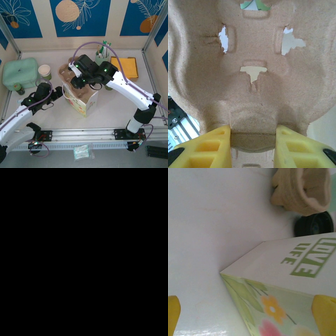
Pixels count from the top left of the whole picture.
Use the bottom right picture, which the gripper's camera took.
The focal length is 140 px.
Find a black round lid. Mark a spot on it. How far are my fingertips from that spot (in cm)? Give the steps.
Where the fingertips would meet: at (245, 302), depth ≈ 9.4 cm
Black round lid: at (314, 224), depth ≈ 31.4 cm
Forward = object depth - fingertip depth = 31.4 - 9.4 = 22.0 cm
Right of the fingertips ≈ 15.9 cm
Down from the fingertips ≈ -9.4 cm
Distance = √(forward² + right² + down²) = √(22.0² + 15.9² + (-9.4)²) = 28.7 cm
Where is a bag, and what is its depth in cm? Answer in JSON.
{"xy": [300, 283], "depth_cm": 11.5}
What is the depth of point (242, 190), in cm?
24.5
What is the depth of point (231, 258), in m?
0.229
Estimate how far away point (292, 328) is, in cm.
13.4
